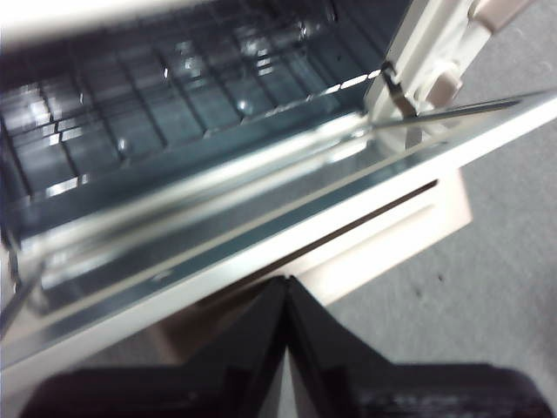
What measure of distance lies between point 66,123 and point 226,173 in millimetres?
97

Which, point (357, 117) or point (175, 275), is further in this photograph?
point (357, 117)

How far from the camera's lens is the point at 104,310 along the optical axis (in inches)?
4.24

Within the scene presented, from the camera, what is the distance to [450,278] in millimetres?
314

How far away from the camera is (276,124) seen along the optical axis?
0.26m

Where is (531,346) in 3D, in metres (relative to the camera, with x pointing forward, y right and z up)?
(0.298, 0.185, -0.103)

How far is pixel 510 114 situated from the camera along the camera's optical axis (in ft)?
0.53

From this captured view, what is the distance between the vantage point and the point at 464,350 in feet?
0.95

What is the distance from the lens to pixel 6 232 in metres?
0.20

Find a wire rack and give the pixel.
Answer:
(174, 97)

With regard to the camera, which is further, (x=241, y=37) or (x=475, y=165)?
(x=475, y=165)

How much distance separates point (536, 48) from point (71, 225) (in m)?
0.49

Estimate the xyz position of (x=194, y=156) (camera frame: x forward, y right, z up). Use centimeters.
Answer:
(24.2, -5.5, 3.3)

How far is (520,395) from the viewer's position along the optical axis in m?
0.05

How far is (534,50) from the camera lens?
1.446 ft

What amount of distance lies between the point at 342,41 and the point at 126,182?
0.17m

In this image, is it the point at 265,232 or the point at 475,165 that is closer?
the point at 265,232

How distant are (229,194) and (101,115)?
0.09 meters
